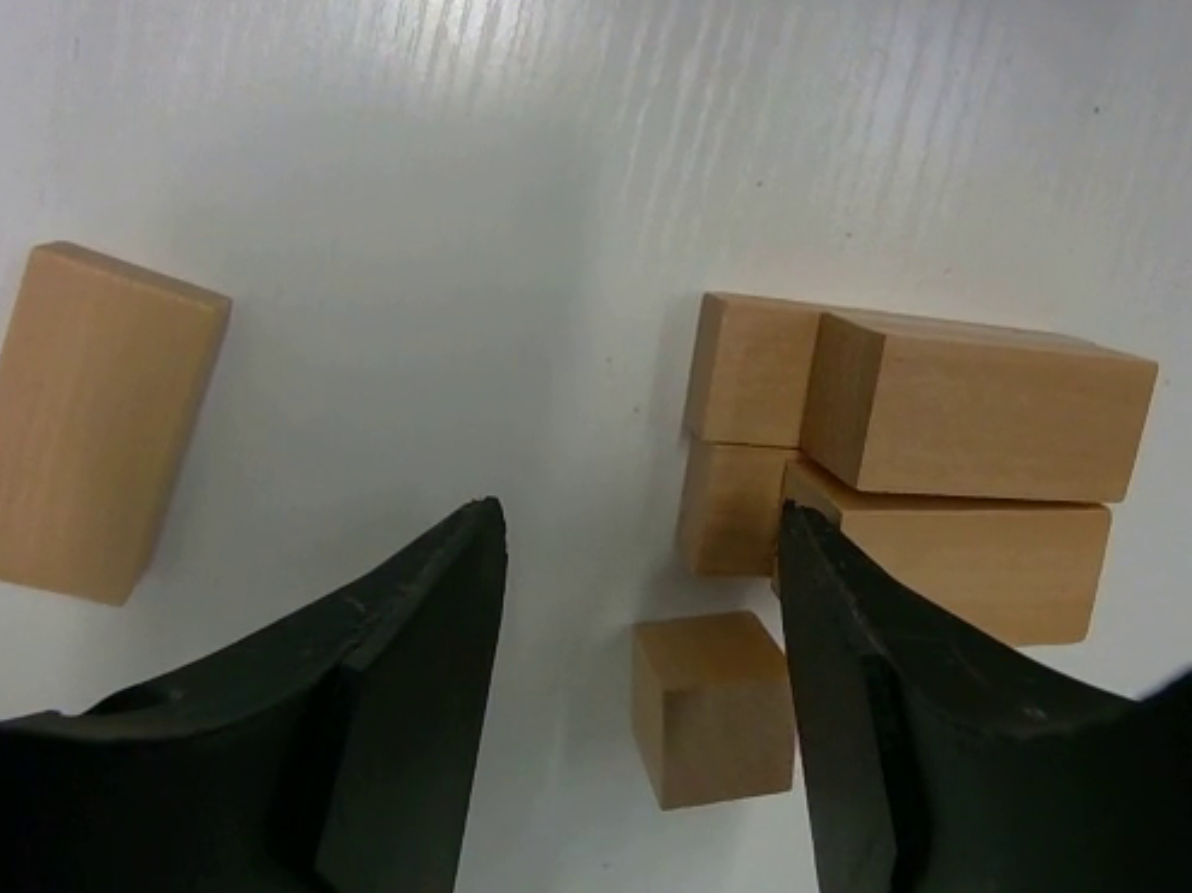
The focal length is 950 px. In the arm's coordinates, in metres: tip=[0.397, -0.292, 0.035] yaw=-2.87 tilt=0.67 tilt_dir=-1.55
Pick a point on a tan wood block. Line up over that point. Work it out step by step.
Tan wood block: pixel (921, 405)
Where the gripper would land: (617, 485)
Gap right in the image ≈ 0.042 m
Gap up in the image ≈ 0.020 m
Image right, in the arm's axes = (cos(yaw), sin(yaw)) = (cos(-2.87), sin(-2.87)) = (-0.963, -0.268)
Image up, in the arm's axes = (-sin(yaw), cos(yaw)) = (0.268, -0.963)
Move = gap right × image right + gap up × image up = 0.042 × (-0.963, -0.268) + 0.020 × (0.268, -0.963) = (-0.035, -0.031) m
Target = tip + move = (0.397, -0.292) + (-0.035, -0.031) = (0.362, -0.323) m
Distance to move = √((-0.035)² + (-0.031)²) = 0.047 m
Lined up before the move (within 0.02 m)? 0.047 ≥ 0.02, so no
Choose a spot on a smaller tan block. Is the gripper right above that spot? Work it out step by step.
Smaller tan block: pixel (728, 518)
Where the gripper would land: (617, 485)
Gap right in the image ≈ 0.018 m
Gap up in the image ≈ -0.004 m
Image right, in the arm's axes = (cos(yaw), sin(yaw)) = (cos(-2.87), sin(-2.87)) = (-0.963, -0.268)
Image up, in the arm's axes = (-sin(yaw), cos(yaw)) = (0.268, -0.963)
Move = gap right × image right + gap up × image up = 0.018 × (-0.963, -0.268) + (-0.004) × (0.268, -0.963) = (-0.018, -0.001) m
Target = tip + move = (0.397, -0.292) + (-0.018, -0.001) = (0.379, -0.293) m
Distance to move = √((-0.018)² + (-0.001)²) = 0.018 m
Lined up (within 0.02 m)? 0.018 < 0.02, so yes
